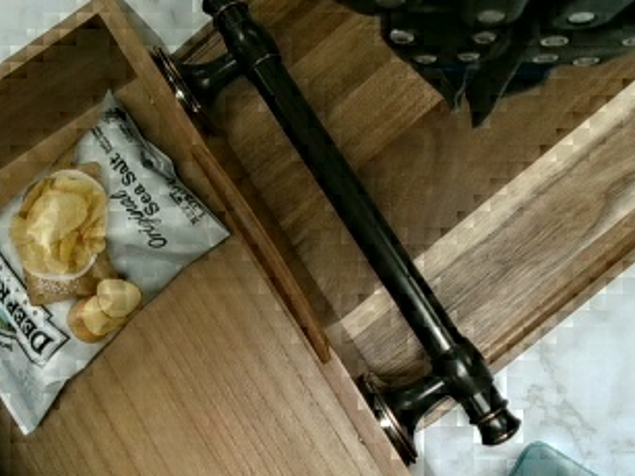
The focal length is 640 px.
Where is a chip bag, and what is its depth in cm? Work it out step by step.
Location: (87, 243)
Edges: (8, 203), (125, 321)
Apparent span = √((125 − 8)² + (321 − 203)²) = 166 px
Actual span ≈ 10.4 cm
Depth = focal length × actual span ÷ apparent span = 640 × 10.4 ÷ 166 = 40.1 cm
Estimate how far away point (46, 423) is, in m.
0.422
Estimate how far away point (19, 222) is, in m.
0.394
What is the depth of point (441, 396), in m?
0.352
